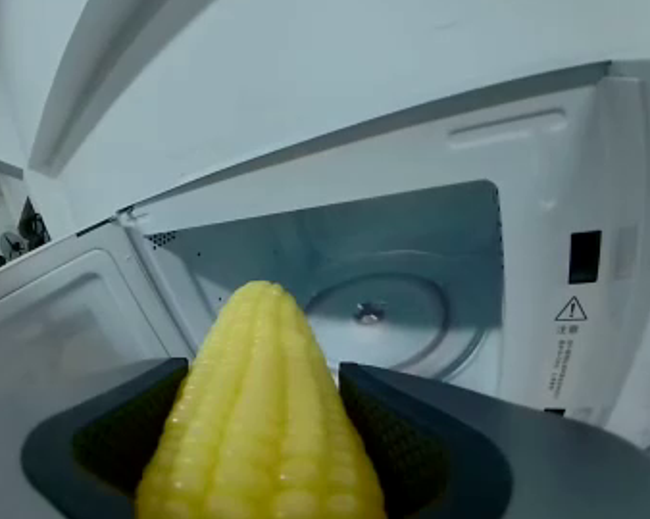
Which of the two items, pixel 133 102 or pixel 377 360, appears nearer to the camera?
pixel 377 360

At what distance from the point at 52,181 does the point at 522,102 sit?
2.44m

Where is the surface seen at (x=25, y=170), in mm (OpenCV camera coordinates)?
(-2061, -592, 1300)

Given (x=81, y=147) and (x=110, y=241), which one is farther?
(x=81, y=147)

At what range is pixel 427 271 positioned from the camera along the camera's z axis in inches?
14.68

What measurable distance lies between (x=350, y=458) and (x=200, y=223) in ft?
0.57

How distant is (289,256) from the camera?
1.530 ft

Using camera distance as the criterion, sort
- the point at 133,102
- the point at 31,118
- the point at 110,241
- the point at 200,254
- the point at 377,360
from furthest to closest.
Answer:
the point at 31,118, the point at 133,102, the point at 200,254, the point at 377,360, the point at 110,241

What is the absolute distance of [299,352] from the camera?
96 millimetres

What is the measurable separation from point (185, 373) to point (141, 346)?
22.9cm

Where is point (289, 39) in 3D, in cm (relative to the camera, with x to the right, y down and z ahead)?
(-4.9, -39.1, 43.1)

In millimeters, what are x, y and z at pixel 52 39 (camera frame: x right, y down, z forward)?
(-836, -699, 507)

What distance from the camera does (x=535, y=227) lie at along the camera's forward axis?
103mm

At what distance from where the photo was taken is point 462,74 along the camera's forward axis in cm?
35.7

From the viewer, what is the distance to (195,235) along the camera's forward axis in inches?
12.39

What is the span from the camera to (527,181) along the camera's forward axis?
0.10 metres

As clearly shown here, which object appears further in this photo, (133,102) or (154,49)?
(133,102)

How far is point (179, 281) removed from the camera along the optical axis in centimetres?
28.5

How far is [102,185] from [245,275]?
47.34 inches

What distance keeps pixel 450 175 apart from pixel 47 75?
4.267ft

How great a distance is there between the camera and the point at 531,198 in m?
0.10

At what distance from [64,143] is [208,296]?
1.69 m

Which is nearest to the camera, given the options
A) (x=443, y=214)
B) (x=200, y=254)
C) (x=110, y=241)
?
(x=110, y=241)
